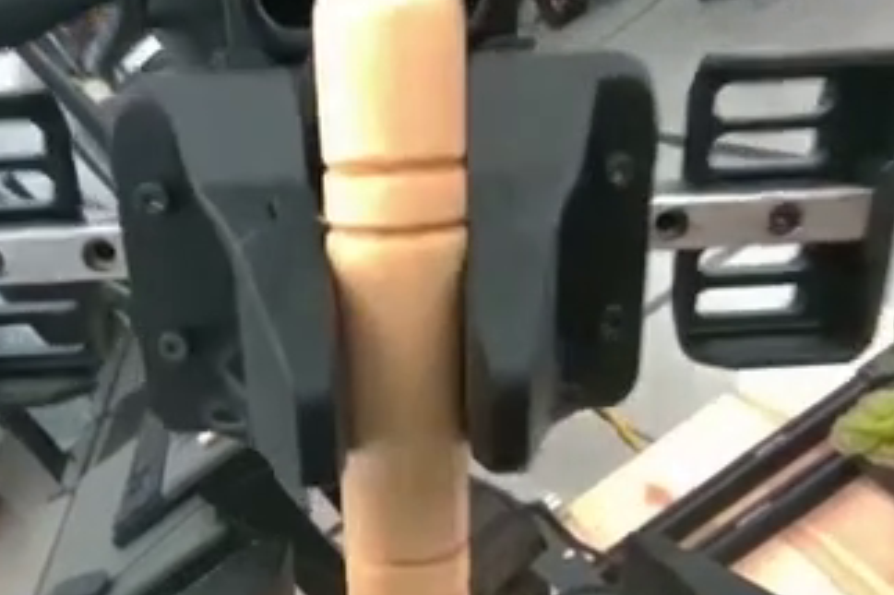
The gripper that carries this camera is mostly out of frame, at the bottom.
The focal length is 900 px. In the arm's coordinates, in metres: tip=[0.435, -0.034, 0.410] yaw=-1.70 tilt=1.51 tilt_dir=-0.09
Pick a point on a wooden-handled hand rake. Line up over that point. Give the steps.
Wooden-handled hand rake: at (391, 333)
Going straight down, the gripper lands at: (462, 573)
Error right in the picture ≈ 0.008 m (measured in the arm's xy plane; from this camera angle, the point appears left of the landing spot)
Error up in the picture ≈ 0.011 m
Picture right, in the arm's axes = (cos(yaw), sin(yaw)) = (cos(-1.70), sin(-1.70)) = (-0.129, -0.992)
Picture up, in the arm's axes = (-sin(yaw), cos(yaw)) = (0.992, -0.129)
Move = error right · picture right + error up · picture up = 0.008 · (-0.129, -0.992) + 0.011 · (0.992, -0.129) = (0.010, -0.009) m
Goal = tip + move = (0.435, -0.034) + (0.010, -0.009) = (0.445, -0.043) m
Distance to move = √(0.010² + (-0.009)²) = 0.013 m
Lined up before moving (within 0.02 m)? 0.013 < 0.02, so yes
